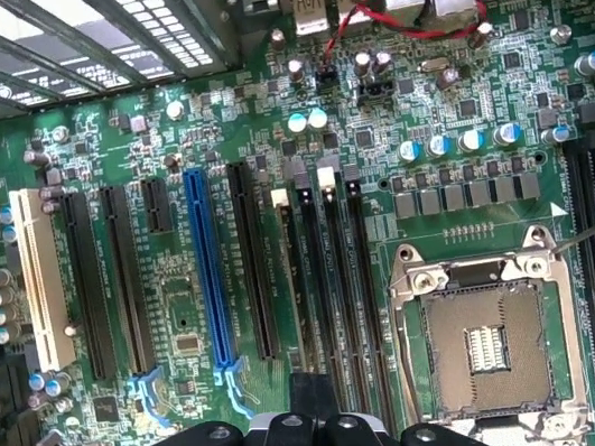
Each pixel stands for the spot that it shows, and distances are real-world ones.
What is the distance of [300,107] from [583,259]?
139mm

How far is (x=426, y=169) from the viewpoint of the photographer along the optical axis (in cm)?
19.8

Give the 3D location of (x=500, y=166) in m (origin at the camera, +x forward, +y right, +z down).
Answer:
(0.196, 0.088, -0.025)

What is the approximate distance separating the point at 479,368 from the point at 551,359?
3.1 cm

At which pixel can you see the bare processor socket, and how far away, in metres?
(489, 343), 0.200 metres

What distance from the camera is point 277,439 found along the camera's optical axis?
0.090 meters

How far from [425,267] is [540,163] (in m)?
0.067

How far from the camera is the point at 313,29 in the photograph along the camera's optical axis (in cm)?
18.2

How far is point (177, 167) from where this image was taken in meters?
0.206

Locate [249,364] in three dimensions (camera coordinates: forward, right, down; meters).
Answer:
(0.209, -0.023, 0.067)

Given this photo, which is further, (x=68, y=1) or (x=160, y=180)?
(x=160, y=180)

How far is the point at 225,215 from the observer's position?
20.5 centimetres

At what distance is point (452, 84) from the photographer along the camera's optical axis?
0.189m

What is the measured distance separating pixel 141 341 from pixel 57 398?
6.0 centimetres

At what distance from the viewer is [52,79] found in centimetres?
17.7

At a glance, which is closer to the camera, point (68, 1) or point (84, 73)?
point (68, 1)

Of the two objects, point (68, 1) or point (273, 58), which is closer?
point (68, 1)

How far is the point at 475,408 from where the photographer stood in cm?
20.0
